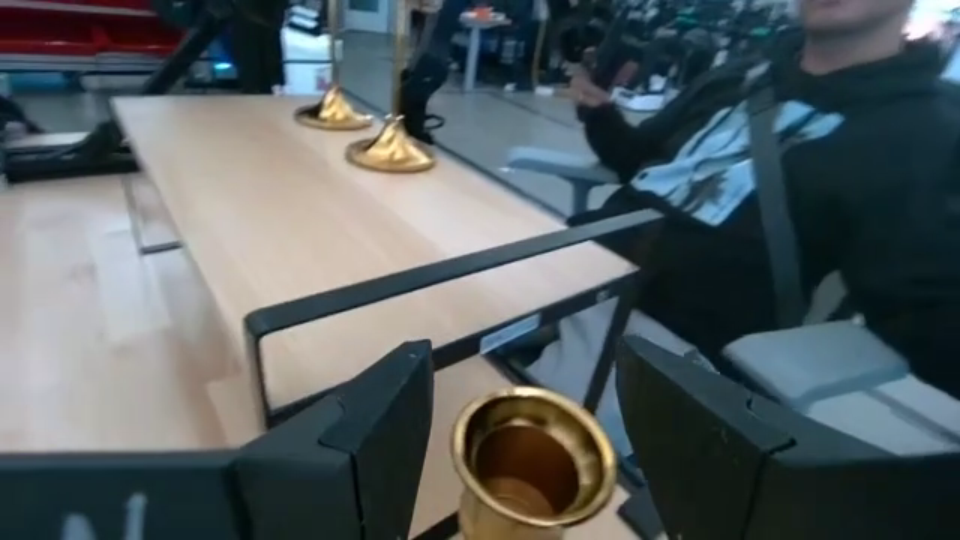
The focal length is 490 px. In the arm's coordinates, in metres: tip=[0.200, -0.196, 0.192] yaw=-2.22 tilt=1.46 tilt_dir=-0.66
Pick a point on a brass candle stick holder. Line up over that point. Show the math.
Brass candle stick holder: pixel (392, 152)
Going straight down, the gripper lands at: (493, 512)
Offset right in the image ≈ -0.077 m
Offset up in the image ≈ 0.265 m
Image right, in the arm's axes = (cos(yaw), sin(yaw)) = (cos(-2.22), sin(-2.22)) = (-0.605, -0.797)
Image up, in the arm's axes = (-sin(yaw), cos(yaw)) = (0.797, -0.605)
Move = offset right × image right + offset up × image up = -0.077 × (-0.605, -0.797) + 0.265 × (0.797, -0.605) = (0.258, -0.099) m
Goal = tip + move = (0.200, -0.196) + (0.258, -0.099) = (0.458, -0.295) m
Distance to move = √(0.258² + (-0.099)²) = 0.276 m
Lined up to begin with (within 0.02 m)? 0.276 ≥ 0.02, so no
